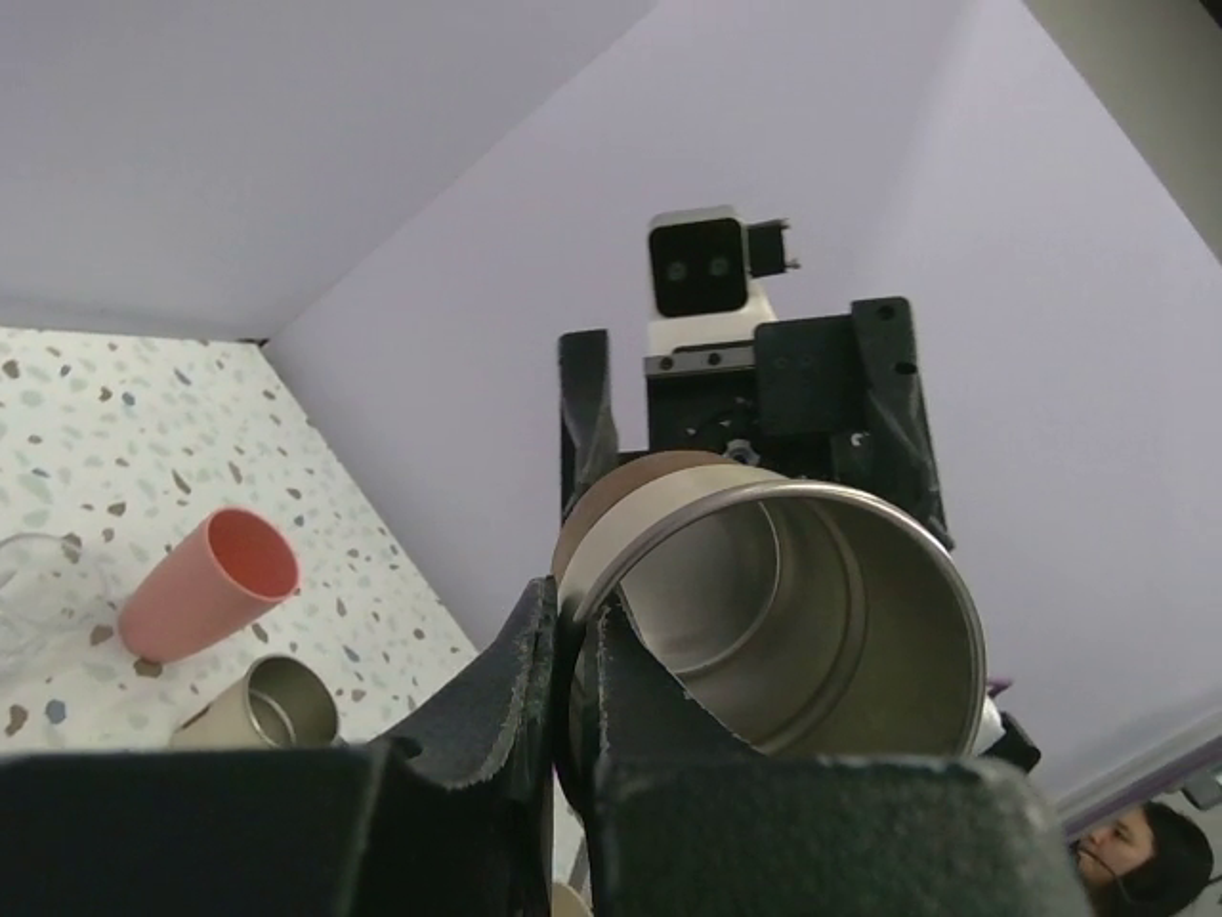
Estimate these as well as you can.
- Where in the image do you see a coral cup, and how far from the camera (in centimetres)? Format: JSON
- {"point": [207, 583], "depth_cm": 48.1}
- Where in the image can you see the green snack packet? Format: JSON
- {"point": null}
